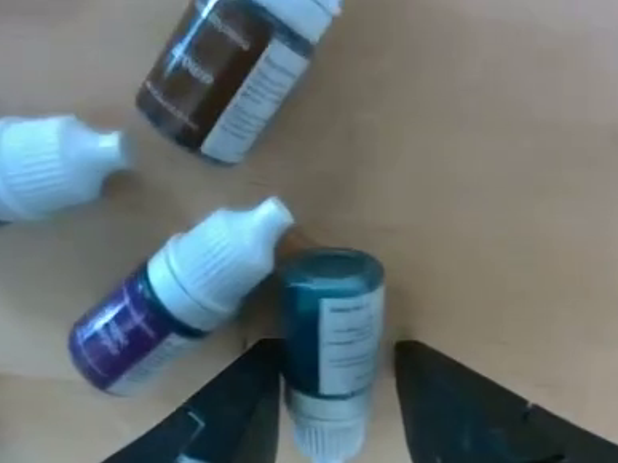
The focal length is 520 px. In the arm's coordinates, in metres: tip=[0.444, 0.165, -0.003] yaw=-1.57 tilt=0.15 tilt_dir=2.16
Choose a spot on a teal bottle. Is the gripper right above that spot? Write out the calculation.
Teal bottle: pixel (332, 320)
Where the gripper would land: (351, 368)
Offset right in the image ~ -0.003 m
Offset up in the image ~ 0.019 m
Image right, in the arm's axes = (cos(yaw), sin(yaw)) = (cos(-1.57), sin(-1.57)) = (0.001, -1.000)
Image up, in the arm's axes = (-sin(yaw), cos(yaw)) = (1.000, 0.001)
Move = offset right * image right + offset up * image up = -0.003 * (0.001, -1.000) + 0.019 * (1.000, 0.001) = (0.019, 0.003) m
Target = tip + move = (0.444, 0.165) + (0.019, 0.003) = (0.463, 0.168) m
Distance to move = sqrt(0.019**2 + 0.003**2) = 0.019 m
Lined up (within 0.02 m)? 0.019 < 0.02, so yes
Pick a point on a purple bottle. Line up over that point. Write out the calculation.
Purple bottle: pixel (152, 305)
Where the gripper would land: (351, 368)
Offset right in the image ~ -0.034 m
Offset up in the image ~ 0.021 m
Image right, in the arm's axes = (cos(yaw), sin(yaw)) = (cos(-1.57), sin(-1.57)) = (0.001, -1.000)
Image up, in the arm's axes = (-sin(yaw), cos(yaw)) = (1.000, 0.001)
Move = offset right * image right + offset up * image up = -0.034 * (0.001, -1.000) + 0.021 * (1.000, 0.001) = (0.021, 0.034) m
Target = tip + move = (0.444, 0.165) + (0.021, 0.034) = (0.465, 0.199) m
Distance to move = sqrt(0.021**2 + 0.034**2) = 0.040 m
Already lined up (within 0.02 m)? 0.040 >= 0.02, so no
